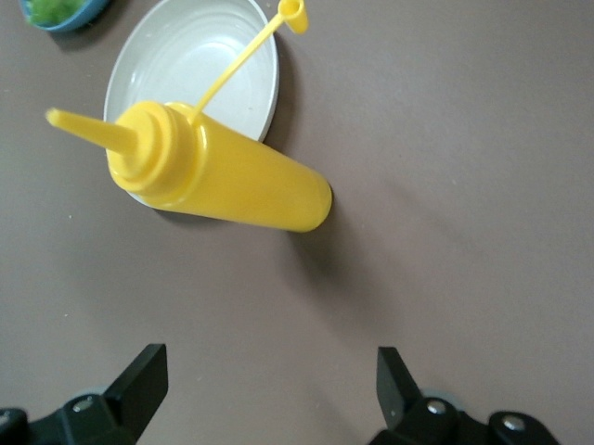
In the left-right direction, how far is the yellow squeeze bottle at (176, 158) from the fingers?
left 3.5 centimeters
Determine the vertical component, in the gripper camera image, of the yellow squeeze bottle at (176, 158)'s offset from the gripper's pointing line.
up 8.7 centimeters
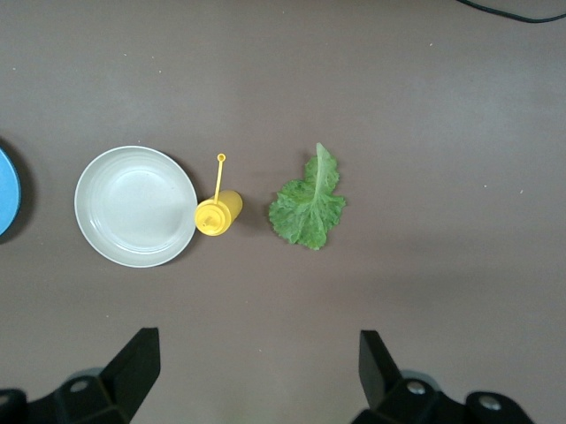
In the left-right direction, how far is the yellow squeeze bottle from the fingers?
left 7.1 centimeters
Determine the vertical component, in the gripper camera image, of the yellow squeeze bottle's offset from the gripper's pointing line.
up 3.1 centimeters
